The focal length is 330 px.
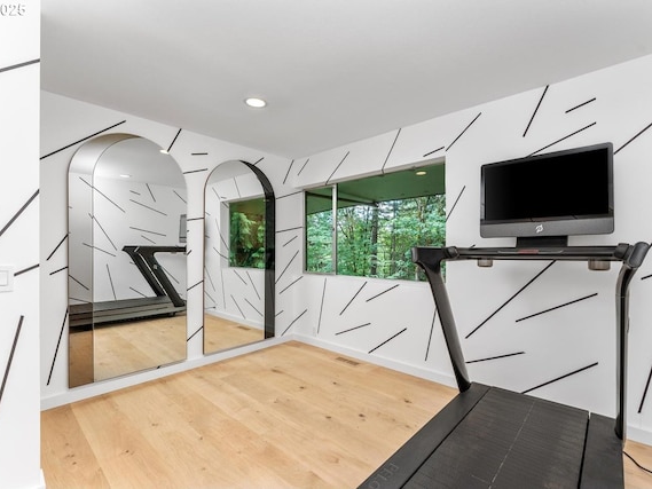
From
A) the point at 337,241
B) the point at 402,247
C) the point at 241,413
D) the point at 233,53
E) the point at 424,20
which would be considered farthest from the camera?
the point at 337,241

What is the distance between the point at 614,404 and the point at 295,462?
6.63ft

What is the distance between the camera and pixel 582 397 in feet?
7.02

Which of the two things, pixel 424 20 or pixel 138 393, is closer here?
pixel 424 20

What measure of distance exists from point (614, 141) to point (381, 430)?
7.88 ft

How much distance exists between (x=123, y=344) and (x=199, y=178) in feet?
5.67

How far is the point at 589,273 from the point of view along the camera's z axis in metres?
2.14

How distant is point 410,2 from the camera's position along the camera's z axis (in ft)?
5.17

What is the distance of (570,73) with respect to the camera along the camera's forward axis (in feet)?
7.02

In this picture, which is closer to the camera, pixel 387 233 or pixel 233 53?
pixel 233 53

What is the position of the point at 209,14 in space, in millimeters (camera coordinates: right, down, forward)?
(-587, -1162, 1703)

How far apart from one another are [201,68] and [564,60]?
230 centimetres

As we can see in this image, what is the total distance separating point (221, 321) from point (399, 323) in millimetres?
1928

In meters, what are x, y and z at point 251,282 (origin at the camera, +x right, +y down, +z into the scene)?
(-0.89, 0.45, 4.03)

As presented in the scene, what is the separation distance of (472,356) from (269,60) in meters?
2.65

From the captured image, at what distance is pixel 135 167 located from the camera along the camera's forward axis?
10.3 ft

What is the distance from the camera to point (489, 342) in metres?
2.58

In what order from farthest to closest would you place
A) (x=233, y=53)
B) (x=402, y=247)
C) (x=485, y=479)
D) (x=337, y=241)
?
(x=337, y=241) → (x=402, y=247) → (x=233, y=53) → (x=485, y=479)

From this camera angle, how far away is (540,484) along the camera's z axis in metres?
1.30

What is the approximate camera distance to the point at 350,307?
3.72m

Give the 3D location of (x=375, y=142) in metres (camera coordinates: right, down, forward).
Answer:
(0.52, -1.06, 3.44)

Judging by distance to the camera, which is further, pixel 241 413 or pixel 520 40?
pixel 241 413

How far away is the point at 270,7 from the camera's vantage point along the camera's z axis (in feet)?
5.36
